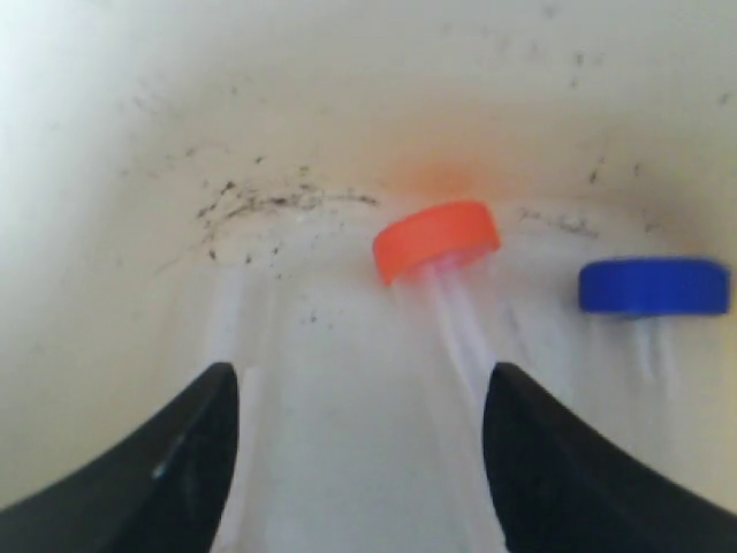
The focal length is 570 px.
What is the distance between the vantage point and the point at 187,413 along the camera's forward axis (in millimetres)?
93

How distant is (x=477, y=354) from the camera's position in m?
0.165

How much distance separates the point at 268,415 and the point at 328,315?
3.4 cm

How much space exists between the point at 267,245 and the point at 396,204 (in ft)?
0.140

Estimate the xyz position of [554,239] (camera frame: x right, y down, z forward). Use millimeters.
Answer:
(55, -4, 168)

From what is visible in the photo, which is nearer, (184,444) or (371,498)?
(184,444)

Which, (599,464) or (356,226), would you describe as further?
(356,226)

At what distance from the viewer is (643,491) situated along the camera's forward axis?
0.072 m

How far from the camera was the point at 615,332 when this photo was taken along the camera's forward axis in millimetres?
161

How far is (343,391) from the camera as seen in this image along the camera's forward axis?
169 millimetres

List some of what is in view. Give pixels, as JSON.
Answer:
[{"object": "orange-capped tube", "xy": [438, 240]}, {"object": "blue-capped tube", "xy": [654, 286]}]

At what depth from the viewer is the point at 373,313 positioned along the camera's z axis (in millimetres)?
172

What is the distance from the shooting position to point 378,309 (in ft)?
0.565

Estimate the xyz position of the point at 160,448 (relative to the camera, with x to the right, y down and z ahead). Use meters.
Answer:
(-0.030, 0.028, 0.082)

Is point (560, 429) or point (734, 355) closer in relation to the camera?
point (560, 429)

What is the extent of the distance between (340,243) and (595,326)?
0.079 meters

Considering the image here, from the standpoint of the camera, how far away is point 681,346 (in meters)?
0.156

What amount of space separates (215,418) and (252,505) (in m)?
0.081
